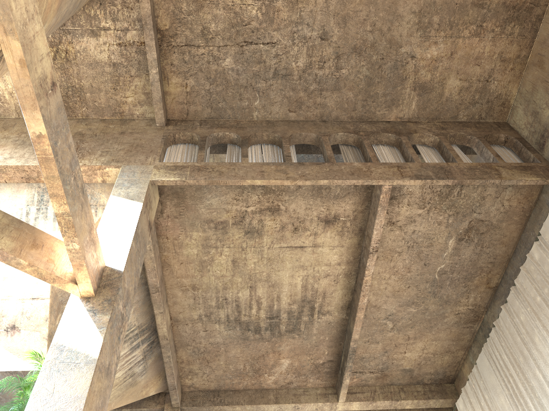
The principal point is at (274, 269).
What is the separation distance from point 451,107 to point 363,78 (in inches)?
88.5

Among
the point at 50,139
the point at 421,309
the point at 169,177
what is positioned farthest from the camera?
the point at 421,309

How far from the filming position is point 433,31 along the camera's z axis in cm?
984

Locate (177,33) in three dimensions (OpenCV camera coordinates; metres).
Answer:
(-1.98, -4.81, 9.60)

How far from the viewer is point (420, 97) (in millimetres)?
10740

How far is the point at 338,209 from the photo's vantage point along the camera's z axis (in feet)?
32.7

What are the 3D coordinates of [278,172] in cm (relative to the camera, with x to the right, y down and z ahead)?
(8, -185, 899)

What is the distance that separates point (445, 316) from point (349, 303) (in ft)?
8.70

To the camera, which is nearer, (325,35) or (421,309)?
(325,35)

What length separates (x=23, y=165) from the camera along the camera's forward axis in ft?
29.2

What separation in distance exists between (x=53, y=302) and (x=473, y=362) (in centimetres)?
1070

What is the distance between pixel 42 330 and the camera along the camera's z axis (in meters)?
8.54

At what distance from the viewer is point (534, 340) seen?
9.98 metres

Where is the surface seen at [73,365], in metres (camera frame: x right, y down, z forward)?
(-2.29, 1.11, 5.38)

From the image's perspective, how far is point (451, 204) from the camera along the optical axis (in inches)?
395

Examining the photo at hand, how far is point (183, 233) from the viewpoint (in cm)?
1012

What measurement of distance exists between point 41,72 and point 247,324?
829 cm

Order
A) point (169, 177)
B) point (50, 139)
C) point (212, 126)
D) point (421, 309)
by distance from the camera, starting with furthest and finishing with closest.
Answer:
point (421, 309) > point (212, 126) > point (169, 177) > point (50, 139)

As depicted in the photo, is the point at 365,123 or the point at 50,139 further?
the point at 365,123

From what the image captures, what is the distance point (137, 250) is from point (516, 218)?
8.07 metres

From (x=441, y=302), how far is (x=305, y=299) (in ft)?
11.5

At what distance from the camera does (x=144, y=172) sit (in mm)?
8836

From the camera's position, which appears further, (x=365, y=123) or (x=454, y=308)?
(x=454, y=308)
